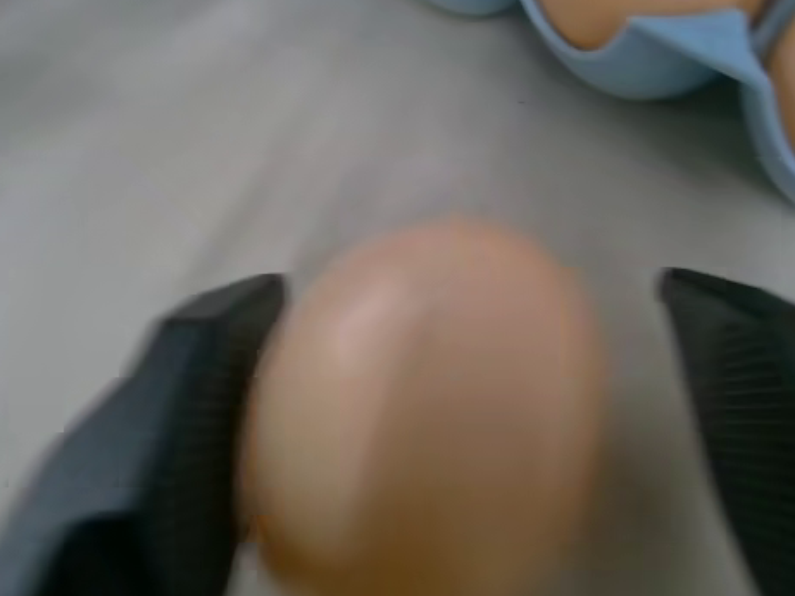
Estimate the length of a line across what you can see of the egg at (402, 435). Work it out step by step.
True span ≈ 4.1 cm
Edge pixels: (246, 427), (599, 447)
Apparent span = √((599 − 246)² + (447 − 427)²) = 354 px
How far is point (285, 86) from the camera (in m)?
0.155
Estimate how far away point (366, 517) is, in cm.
6.8
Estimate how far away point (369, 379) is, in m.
0.070
